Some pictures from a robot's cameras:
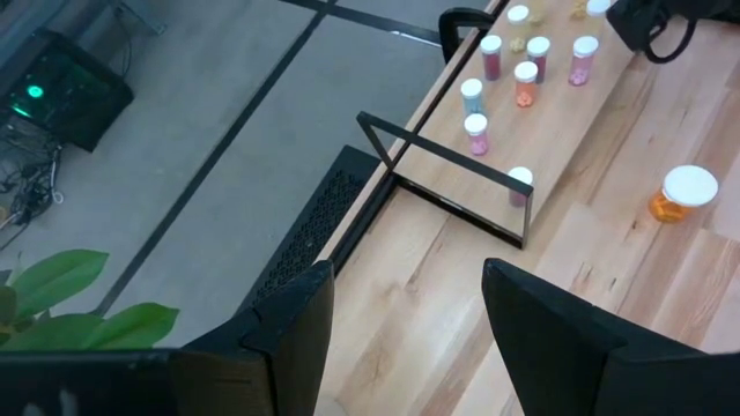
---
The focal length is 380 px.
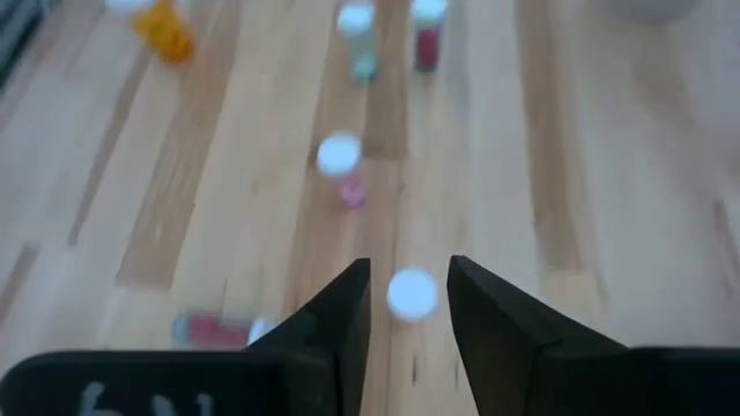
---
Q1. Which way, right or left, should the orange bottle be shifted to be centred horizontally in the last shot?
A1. Right.

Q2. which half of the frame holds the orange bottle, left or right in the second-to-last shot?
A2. Right.

